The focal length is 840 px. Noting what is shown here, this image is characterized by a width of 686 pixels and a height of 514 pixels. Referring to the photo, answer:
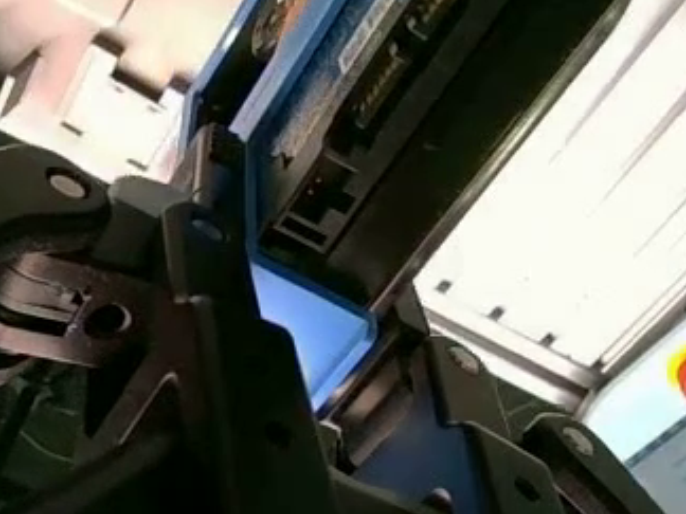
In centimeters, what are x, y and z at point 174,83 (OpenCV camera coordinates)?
(-9.5, -9.7, 46.4)

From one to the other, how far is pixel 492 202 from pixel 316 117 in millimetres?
379

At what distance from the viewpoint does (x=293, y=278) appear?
0.136m

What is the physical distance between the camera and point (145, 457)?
80mm

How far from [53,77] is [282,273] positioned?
0.376m

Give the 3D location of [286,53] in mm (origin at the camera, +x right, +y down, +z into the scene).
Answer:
(-11, -38, 160)

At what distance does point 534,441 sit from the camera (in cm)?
12.5

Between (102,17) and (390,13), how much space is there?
21.0 centimetres

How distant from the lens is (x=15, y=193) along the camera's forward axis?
0.319 ft

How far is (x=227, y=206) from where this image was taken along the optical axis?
5.19 inches

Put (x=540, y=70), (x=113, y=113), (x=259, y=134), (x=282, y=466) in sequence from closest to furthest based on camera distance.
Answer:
(x=282, y=466) < (x=540, y=70) < (x=259, y=134) < (x=113, y=113)

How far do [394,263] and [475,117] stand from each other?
2.6cm

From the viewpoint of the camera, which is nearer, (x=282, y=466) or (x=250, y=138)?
(x=282, y=466)

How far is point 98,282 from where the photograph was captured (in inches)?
4.08

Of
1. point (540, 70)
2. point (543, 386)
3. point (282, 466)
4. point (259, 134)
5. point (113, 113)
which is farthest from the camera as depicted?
point (543, 386)

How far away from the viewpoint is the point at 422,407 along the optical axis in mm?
121

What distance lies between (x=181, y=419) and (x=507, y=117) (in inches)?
2.78

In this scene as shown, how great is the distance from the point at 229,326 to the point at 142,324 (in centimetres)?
2.1

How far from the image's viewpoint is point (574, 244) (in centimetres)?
52.2

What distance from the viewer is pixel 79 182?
10.8 centimetres

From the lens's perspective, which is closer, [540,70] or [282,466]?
[282,466]

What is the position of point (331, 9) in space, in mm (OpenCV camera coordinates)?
(-2, -43, 147)

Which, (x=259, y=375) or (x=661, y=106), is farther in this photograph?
(x=661, y=106)
